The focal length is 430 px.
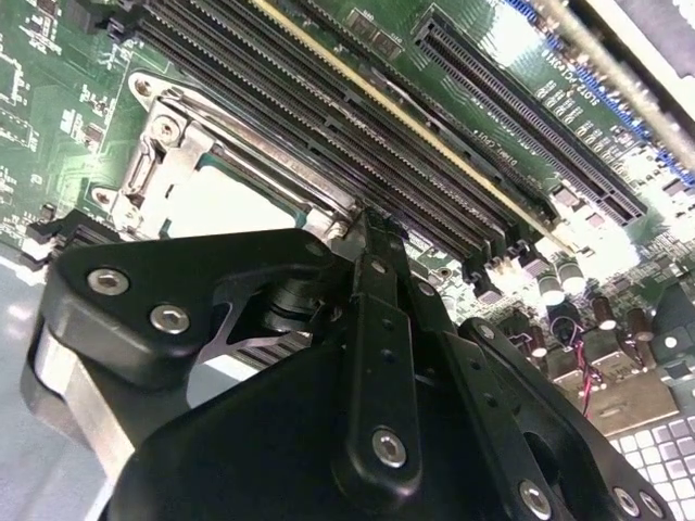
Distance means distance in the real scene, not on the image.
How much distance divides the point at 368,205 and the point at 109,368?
0.105m

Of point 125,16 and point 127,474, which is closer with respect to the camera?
point 127,474

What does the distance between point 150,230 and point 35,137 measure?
0.052 m

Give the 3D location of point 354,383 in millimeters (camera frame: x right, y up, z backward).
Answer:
(2, -21, -72)

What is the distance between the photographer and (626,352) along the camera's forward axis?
0.167 metres

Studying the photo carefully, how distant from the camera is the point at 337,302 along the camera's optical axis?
0.375ft

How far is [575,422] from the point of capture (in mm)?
92

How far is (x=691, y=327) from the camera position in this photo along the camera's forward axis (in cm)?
15.4

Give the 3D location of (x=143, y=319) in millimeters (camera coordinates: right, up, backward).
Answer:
(-32, -10, -68)

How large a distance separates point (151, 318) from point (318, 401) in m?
0.031

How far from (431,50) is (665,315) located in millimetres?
137

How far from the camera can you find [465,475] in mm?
71

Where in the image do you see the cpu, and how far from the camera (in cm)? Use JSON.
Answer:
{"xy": [223, 201], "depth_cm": 15.5}

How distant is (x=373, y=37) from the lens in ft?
0.389

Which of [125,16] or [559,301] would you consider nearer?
[125,16]

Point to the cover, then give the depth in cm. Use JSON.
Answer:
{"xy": [147, 162], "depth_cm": 15.0}

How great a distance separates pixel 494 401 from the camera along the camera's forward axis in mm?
82

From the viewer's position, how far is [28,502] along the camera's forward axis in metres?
0.157

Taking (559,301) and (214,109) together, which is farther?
(559,301)
